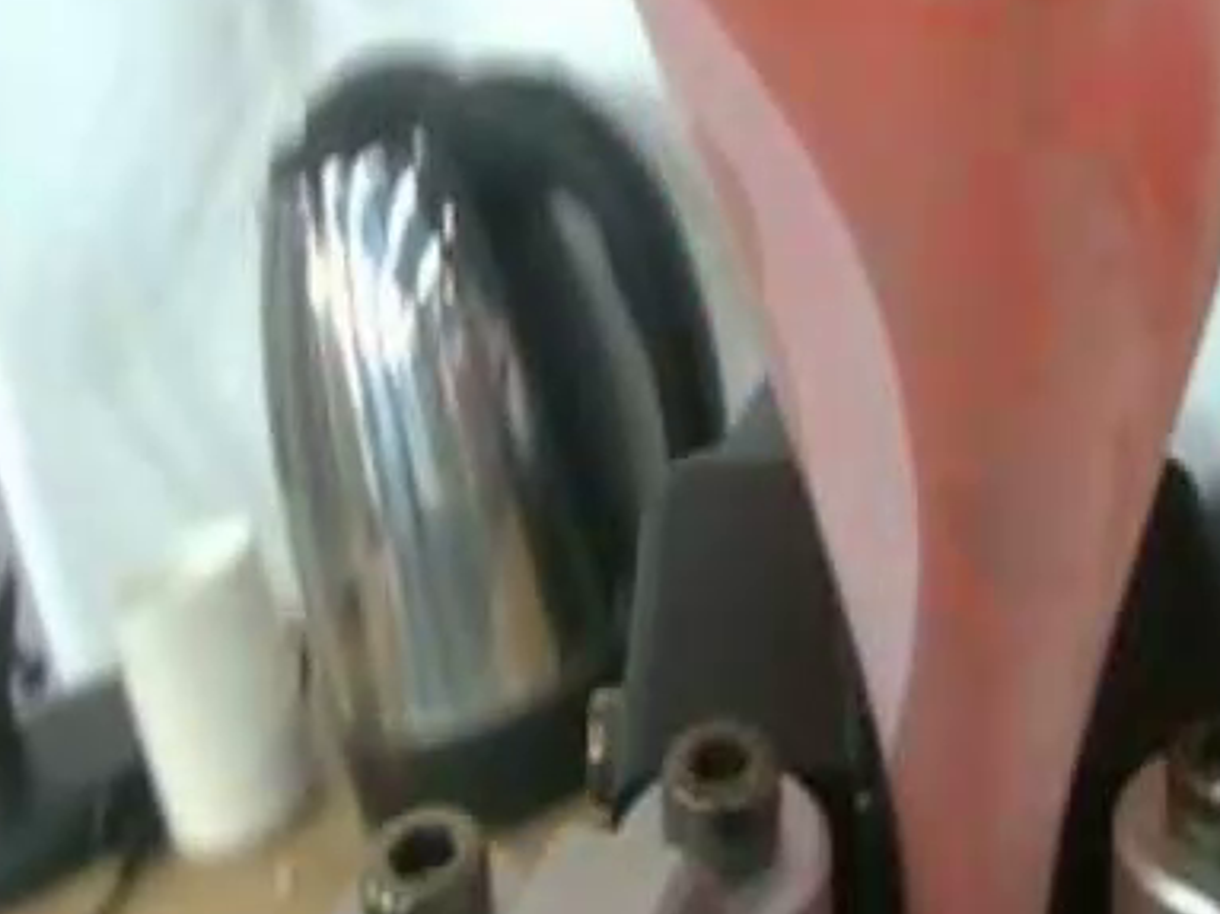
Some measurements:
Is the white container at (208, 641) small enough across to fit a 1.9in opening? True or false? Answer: False
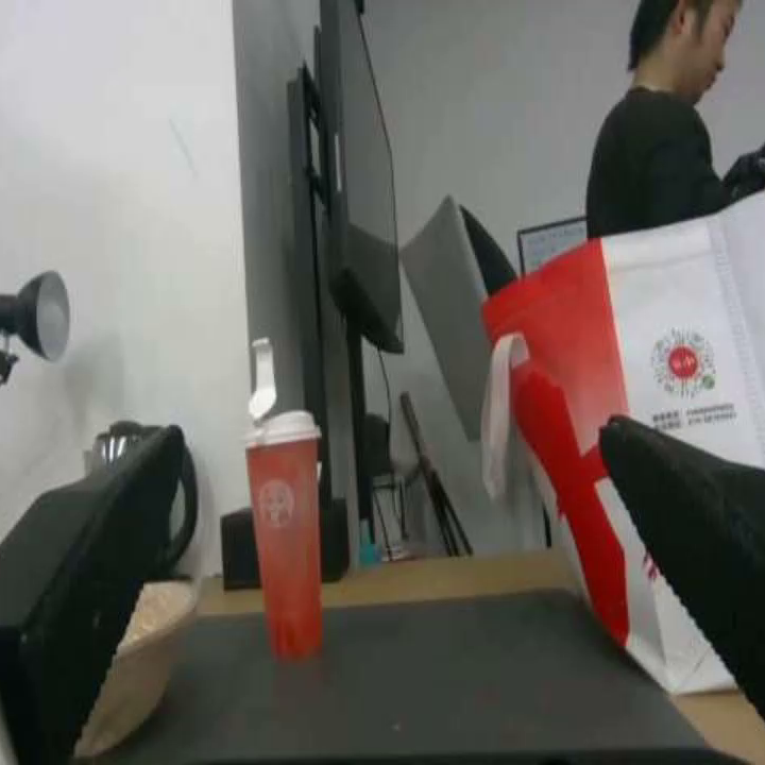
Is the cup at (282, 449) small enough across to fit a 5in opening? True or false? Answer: True
